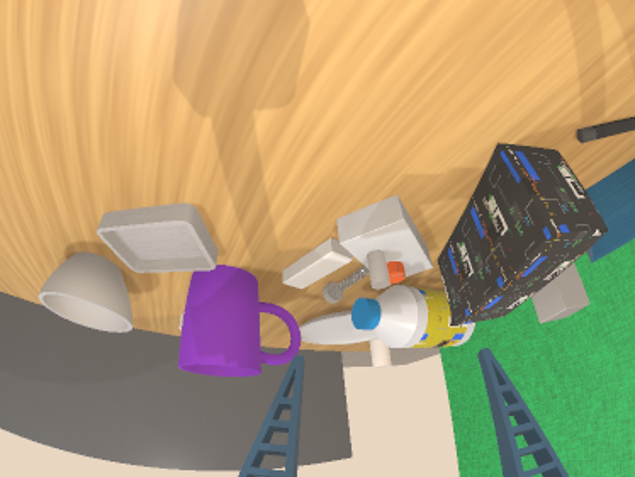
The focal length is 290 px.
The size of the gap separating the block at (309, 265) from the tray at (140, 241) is 6 centimeters.
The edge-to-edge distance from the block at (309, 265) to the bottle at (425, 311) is 5 centimeters.
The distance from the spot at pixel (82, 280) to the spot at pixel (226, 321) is 13 centimeters.
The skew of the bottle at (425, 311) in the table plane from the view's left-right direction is 26 deg.
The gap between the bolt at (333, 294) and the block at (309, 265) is 2 centimeters.
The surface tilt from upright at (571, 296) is 1 deg.
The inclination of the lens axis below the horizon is 34 deg.
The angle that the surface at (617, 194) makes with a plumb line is 0 deg.
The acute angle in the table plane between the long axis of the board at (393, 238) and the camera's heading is 31 deg.
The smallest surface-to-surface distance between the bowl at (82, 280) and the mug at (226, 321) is 5 centimeters.
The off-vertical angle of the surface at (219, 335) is 1 deg.
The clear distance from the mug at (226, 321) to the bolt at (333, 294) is 4 centimeters.
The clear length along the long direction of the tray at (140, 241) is 7 centimeters.
